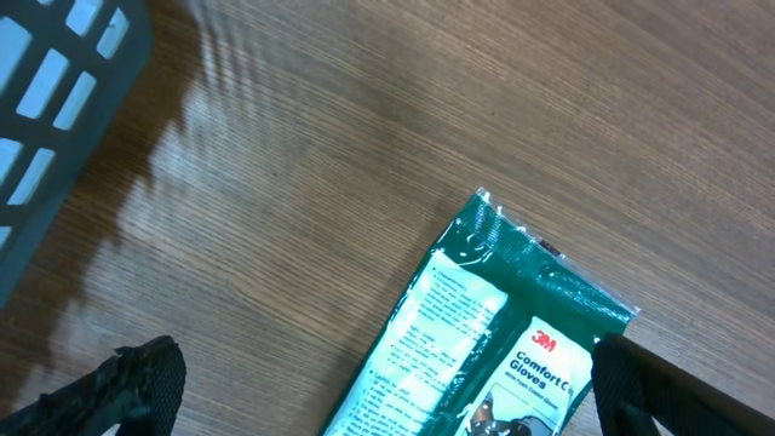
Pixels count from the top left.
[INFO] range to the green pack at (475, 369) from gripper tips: 158 millimetres
